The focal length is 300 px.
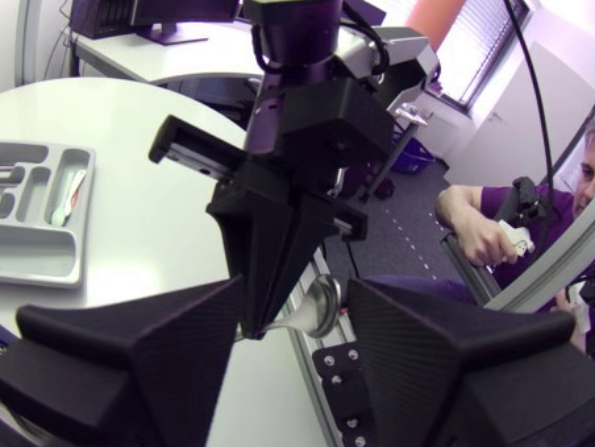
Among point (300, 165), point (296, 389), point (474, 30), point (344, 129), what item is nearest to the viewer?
point (344, 129)

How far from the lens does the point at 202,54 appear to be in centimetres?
107.6

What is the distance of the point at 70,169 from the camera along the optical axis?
428 mm

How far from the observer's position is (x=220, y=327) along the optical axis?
0.084m

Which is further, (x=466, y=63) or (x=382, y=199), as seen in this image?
(x=466, y=63)

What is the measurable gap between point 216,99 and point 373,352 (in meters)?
1.795

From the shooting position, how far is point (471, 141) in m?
3.242

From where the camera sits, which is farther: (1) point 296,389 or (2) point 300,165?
(1) point 296,389

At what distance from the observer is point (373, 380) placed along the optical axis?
0.082 m

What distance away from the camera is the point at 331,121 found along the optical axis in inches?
5.32

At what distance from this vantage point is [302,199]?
0.577 ft

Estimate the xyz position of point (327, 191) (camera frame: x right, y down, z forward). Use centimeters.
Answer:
(1.9, -2.0, 18.8)

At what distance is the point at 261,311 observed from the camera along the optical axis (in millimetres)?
154

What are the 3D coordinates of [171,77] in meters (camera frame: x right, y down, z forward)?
(-0.418, -0.479, 0.839)

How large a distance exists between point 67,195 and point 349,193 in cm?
187.7

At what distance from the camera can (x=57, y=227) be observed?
319mm

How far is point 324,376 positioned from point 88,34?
1392mm

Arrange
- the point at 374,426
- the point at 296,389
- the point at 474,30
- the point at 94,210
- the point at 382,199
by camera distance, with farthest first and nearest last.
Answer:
the point at 474,30 → the point at 382,199 → the point at 94,210 → the point at 296,389 → the point at 374,426

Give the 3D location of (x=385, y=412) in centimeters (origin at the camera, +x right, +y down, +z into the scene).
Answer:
(2.5, 5.5, 7.2)

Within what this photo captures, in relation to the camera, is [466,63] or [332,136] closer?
[332,136]

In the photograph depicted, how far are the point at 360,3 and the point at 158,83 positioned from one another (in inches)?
55.17

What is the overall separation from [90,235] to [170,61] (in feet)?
2.771

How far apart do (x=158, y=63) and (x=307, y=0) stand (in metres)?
0.998
